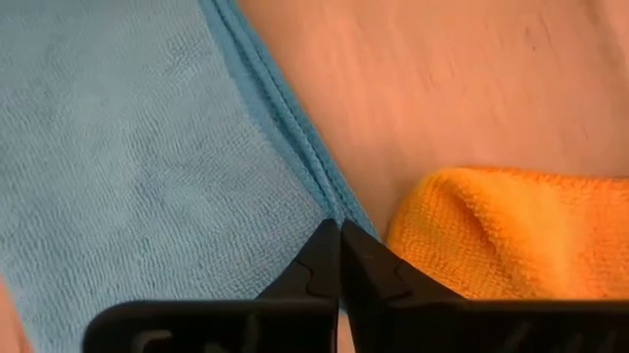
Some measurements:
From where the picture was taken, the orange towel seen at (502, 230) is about 0.105 m away.
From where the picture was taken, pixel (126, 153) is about 0.141 m away.
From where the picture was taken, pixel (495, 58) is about 0.116 m away.
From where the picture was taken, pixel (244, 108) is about 0.136 m away.
